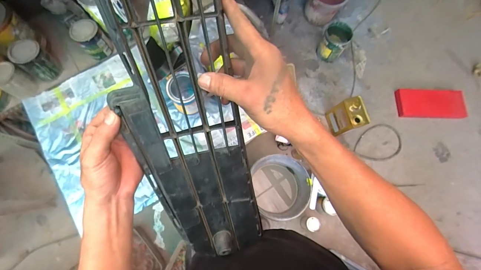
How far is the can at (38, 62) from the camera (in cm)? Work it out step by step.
Edges: (10, 44), (60, 74)
Real size ~ 22.7 cm
Apparent size = sqrt((60 - 10)**2 + (74 - 44)**2) = 58 px
Focal length ~ 240 px
Distance = focal length * real size / apparent size = 240 * 22.7 / 58 = 93.9 cm
